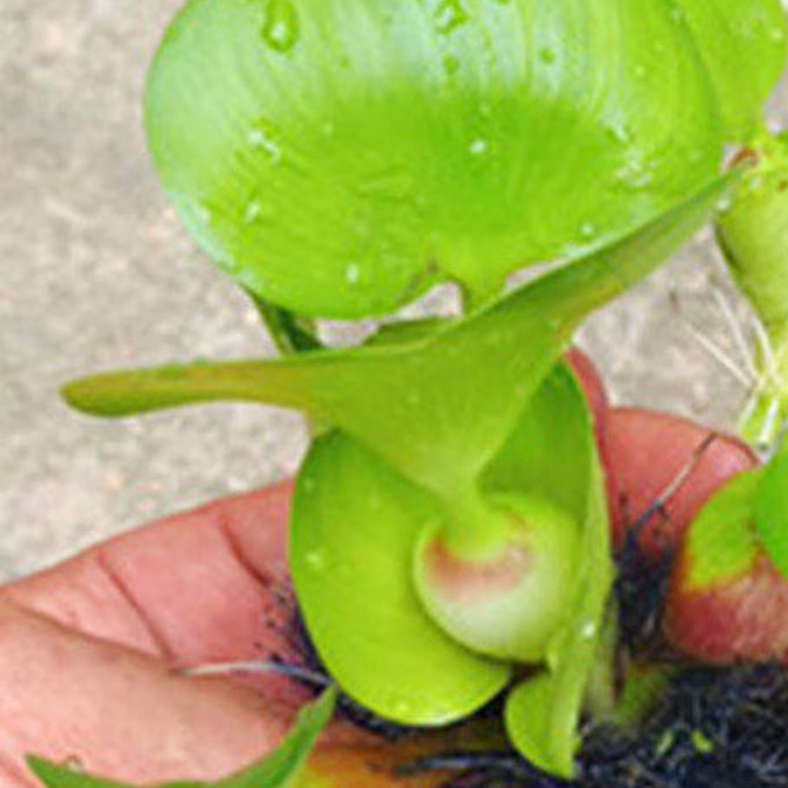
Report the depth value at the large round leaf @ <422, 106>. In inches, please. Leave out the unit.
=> 13.8
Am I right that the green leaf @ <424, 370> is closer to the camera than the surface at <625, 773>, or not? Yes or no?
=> yes
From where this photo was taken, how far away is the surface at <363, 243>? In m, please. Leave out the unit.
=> 0.353
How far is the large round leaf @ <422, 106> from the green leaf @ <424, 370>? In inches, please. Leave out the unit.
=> 2.0
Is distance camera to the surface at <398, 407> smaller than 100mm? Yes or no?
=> no
